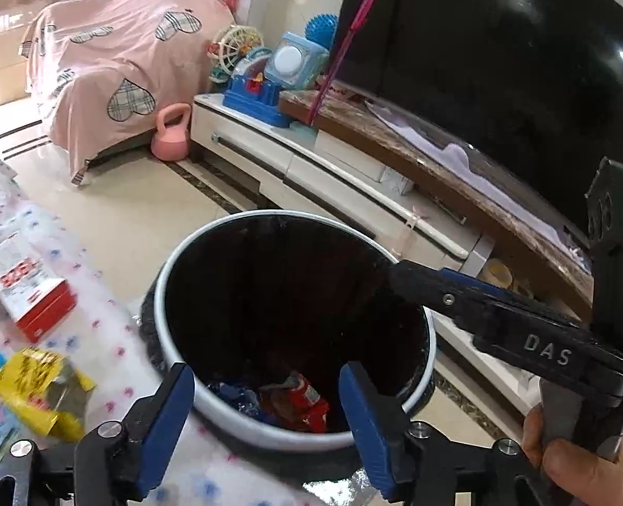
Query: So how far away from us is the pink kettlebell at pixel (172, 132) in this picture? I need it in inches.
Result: Approximately 48.6 inches.
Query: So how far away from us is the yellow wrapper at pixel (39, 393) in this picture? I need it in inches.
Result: Approximately 4.0 inches.
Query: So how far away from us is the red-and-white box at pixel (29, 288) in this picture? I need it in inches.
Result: Approximately 6.2 inches.
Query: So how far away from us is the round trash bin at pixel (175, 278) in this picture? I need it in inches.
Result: Approximately 8.3 inches.
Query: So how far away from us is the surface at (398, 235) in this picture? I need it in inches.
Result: Approximately 32.9 inches.
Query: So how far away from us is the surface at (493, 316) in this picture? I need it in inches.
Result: Approximately 4.3 inches.
